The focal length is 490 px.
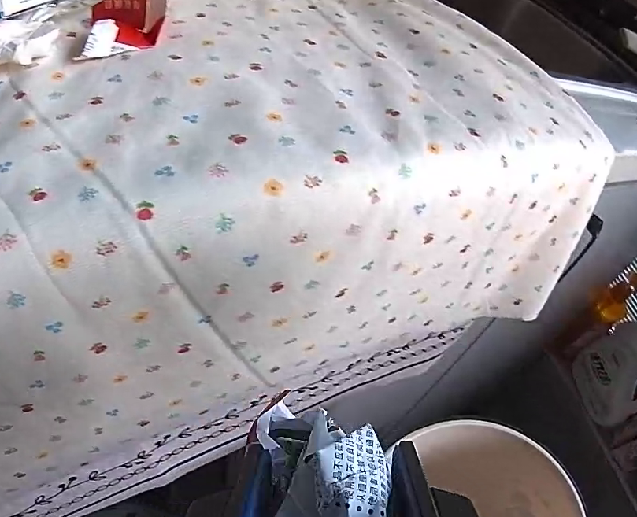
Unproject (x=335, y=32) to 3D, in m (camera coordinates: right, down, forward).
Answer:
(0.011, -0.159, 0.312)

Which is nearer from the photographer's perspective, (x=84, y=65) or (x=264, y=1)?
(x=84, y=65)

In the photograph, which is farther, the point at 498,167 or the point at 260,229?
the point at 498,167

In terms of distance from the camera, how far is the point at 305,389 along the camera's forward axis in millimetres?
380

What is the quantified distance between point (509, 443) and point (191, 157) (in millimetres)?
380

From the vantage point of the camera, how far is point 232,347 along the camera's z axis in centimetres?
25.3

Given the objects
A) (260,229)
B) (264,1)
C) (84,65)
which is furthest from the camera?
(264,1)

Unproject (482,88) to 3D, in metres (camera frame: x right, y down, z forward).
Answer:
(0.105, -0.115, 0.293)

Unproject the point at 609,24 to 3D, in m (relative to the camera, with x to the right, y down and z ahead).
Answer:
(0.397, -0.347, 0.533)

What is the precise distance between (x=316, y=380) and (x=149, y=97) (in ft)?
0.807

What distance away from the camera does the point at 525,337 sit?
716 millimetres

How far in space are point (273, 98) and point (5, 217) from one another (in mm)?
140

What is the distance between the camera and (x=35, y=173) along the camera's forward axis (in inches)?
6.92

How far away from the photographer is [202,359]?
0.248m

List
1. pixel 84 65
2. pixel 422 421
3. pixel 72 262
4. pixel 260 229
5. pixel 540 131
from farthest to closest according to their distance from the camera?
pixel 422 421 > pixel 540 131 > pixel 84 65 > pixel 260 229 > pixel 72 262

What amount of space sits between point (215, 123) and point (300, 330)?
125 millimetres

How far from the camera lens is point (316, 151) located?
0.704 ft

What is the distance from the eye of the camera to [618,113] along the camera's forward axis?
381 mm

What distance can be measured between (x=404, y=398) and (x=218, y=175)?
54.7cm

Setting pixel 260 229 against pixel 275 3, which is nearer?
pixel 260 229

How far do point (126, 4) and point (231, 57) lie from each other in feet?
0.260

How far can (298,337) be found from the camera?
0.282 m

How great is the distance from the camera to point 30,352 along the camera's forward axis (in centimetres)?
18.0
